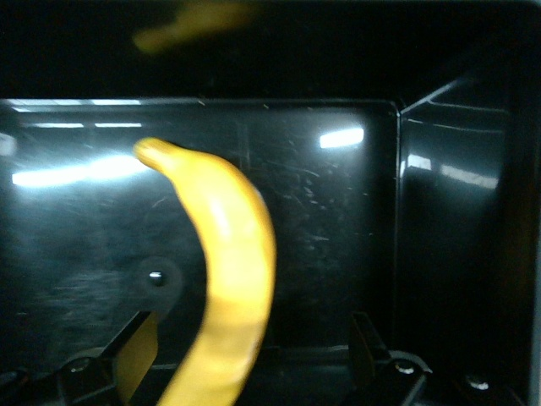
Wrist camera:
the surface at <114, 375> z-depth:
11 centimeters
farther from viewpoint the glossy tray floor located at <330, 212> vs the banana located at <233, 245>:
the glossy tray floor
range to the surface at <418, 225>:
18 centimeters
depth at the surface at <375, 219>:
20 centimeters
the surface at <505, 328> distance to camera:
12 centimeters
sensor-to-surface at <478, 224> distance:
14 centimeters
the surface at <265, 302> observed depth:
17 centimeters
